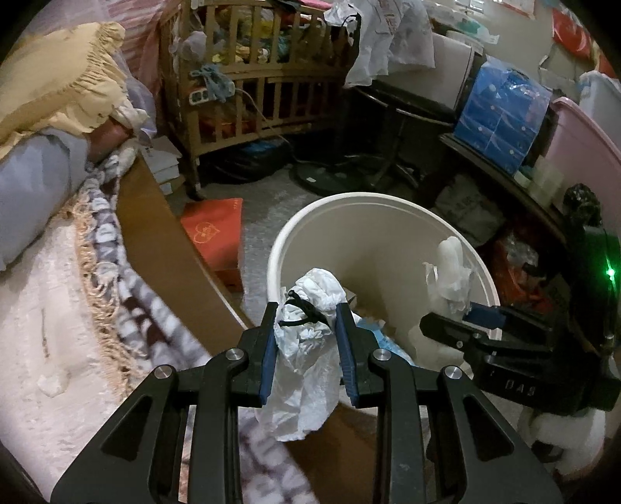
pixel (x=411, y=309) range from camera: 379 millimetres.
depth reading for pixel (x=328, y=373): 115 millimetres.
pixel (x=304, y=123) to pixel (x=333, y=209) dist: 951 millimetres.
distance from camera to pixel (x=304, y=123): 1040 millimetres.
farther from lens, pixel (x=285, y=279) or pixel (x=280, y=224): Pixel (x=280, y=224).
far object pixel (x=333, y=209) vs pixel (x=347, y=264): Pixel (x=347, y=264).
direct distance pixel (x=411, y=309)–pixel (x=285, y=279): 263 millimetres.
